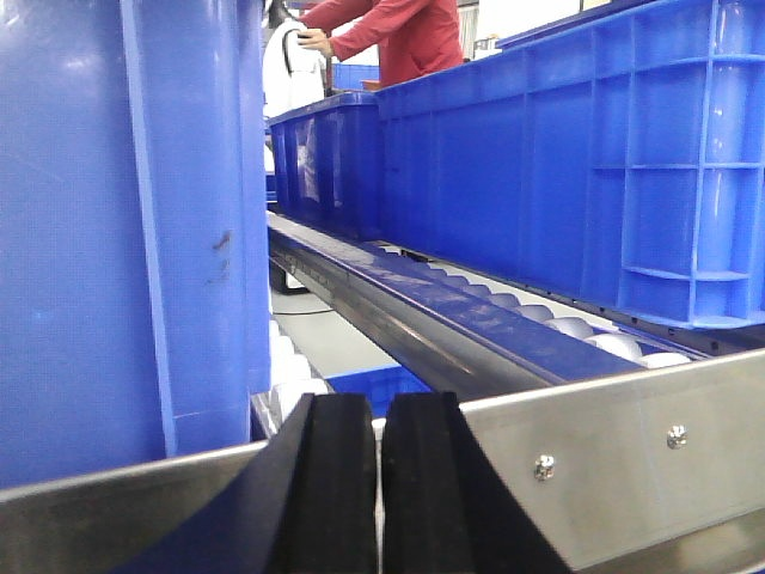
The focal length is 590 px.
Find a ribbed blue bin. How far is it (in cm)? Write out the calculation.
Pixel: (582, 164)
Edges: (571, 28), (571, 295)
Span in pixels = 295 - 28 = 267 px
True span ≈ 16.0 cm
Depth = focal length * true span / span in pixels = 590 * 16.0 / 267 = 35.4 cm
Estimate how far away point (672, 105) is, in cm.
29.0
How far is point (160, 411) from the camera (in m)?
0.199
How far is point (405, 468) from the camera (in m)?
0.085
